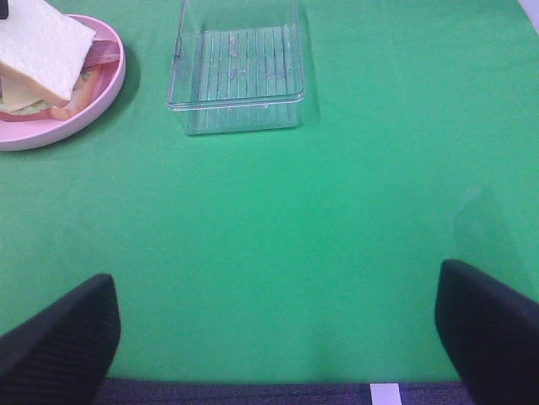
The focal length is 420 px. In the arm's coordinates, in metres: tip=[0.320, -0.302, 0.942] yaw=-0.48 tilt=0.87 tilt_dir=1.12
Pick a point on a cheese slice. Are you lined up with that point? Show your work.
Cheese slice: at (18, 97)
Spot straight below the gripper: (270, 372)
Offset right in the picture ≈ -0.267 m
Offset up in the picture ≈ 0.270 m
Picture right, in the arm's axes = (cos(yaw), sin(yaw)) = (cos(-0.48), sin(-0.48)) = (0.887, -0.462)
Picture up, in the arm's axes = (-sin(yaw), cos(yaw)) = (0.462, 0.887)
Move = offset right × picture right + offset up × picture up = -0.267 × (0.887, -0.462) + 0.270 × (0.462, 0.887) = (-0.112, 0.363) m
New position = tip + move = (0.320, -0.302) + (-0.112, 0.363) = (0.208, 0.061) m
Distance to move = √((-0.112)² + 0.363²) = 0.380 m
Lined up (within 0.02 m)? 0.380 ≥ 0.02, so no
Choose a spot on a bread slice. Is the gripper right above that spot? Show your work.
Bread slice: at (45, 45)
Spot straight below the gripper: (270, 372)
Offset right in the picture ≈ -0.230 m
Offset up in the picture ≈ 0.308 m
Picture right, in the arm's axes = (cos(yaw), sin(yaw)) = (cos(-0.48), sin(-0.48)) = (0.887, -0.462)
Picture up, in the arm's axes = (-sin(yaw), cos(yaw)) = (0.462, 0.887)
Move = offset right × picture right + offset up × picture up = -0.230 × (0.887, -0.462) + 0.308 × (0.462, 0.887) = (-0.062, 0.379) m
New position = tip + move = (0.320, -0.302) + (-0.062, 0.379) = (0.258, 0.077) m
Distance to move = √((-0.062)² + 0.379²) = 0.384 m
Lined up (within 0.02 m)? 0.384 ≥ 0.02, so no
